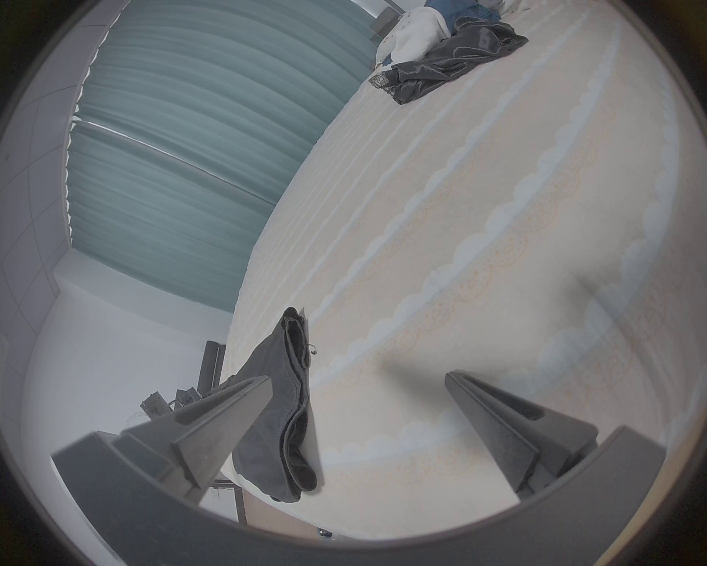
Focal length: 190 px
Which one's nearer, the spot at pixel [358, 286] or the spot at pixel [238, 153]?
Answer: the spot at pixel [358, 286]
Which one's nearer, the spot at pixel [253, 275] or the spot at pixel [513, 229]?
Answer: the spot at pixel [513, 229]
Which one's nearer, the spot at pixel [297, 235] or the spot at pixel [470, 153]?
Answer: the spot at pixel [470, 153]
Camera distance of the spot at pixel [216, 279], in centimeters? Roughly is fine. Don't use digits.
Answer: one hundred ninety centimetres
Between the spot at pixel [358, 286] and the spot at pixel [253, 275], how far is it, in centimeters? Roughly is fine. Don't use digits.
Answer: seventy-seven centimetres
